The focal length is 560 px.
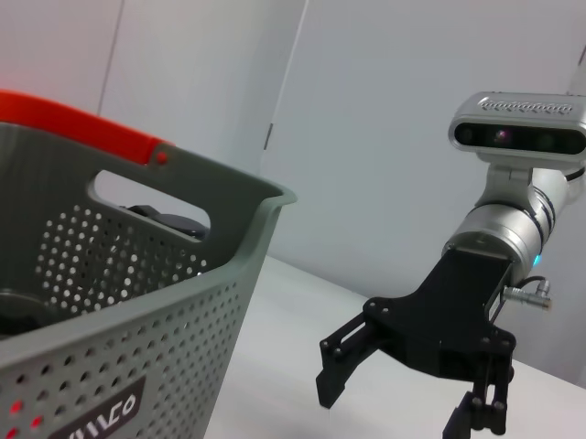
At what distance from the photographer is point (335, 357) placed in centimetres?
37.7

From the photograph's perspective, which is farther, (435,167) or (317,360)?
(435,167)

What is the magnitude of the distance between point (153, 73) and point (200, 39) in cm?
8.8

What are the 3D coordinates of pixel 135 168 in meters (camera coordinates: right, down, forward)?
(-0.117, -0.042, 0.432)

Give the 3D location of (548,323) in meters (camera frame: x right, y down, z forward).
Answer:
(0.371, 0.143, 0.800)

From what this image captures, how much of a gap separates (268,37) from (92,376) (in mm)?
653

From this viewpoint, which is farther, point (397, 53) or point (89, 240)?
point (397, 53)

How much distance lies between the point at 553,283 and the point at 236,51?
54.2 centimetres

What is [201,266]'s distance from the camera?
0.418m

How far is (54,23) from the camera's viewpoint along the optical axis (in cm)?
46.1

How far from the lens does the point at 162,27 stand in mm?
582

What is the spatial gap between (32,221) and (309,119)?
1.638 ft

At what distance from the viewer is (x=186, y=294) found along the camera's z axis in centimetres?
25.2

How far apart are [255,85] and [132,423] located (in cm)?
60.9

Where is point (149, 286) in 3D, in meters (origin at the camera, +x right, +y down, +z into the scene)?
(-0.107, 0.050, 0.437)

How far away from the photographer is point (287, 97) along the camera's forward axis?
0.869m

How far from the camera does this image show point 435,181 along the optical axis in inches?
32.21

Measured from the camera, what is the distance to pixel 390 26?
2.673 ft

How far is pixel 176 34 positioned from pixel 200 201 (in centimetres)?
27.4

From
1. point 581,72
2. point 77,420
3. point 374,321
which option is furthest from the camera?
point 581,72

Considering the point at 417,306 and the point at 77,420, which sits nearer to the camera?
the point at 77,420

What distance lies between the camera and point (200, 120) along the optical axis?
2.300 feet

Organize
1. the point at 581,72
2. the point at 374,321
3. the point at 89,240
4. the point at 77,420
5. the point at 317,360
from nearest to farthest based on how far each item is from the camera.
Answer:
the point at 77,420 < the point at 374,321 < the point at 89,240 < the point at 317,360 < the point at 581,72
